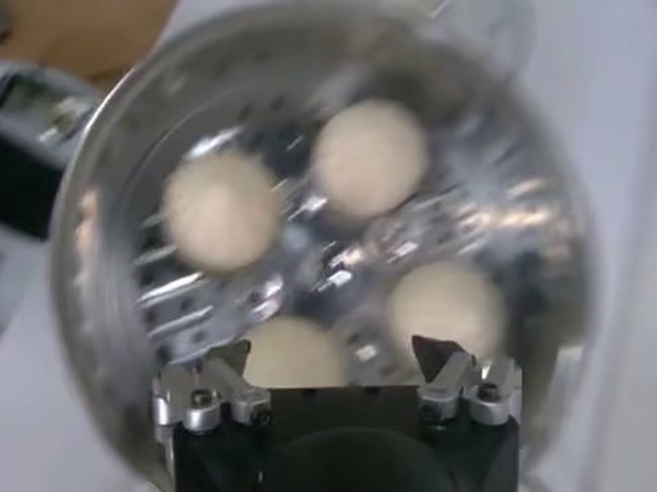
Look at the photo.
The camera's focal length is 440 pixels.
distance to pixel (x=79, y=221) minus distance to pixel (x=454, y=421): 7.8 cm
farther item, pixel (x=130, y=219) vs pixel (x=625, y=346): Pixel (x=625, y=346)
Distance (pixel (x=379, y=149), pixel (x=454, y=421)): 18.6 cm
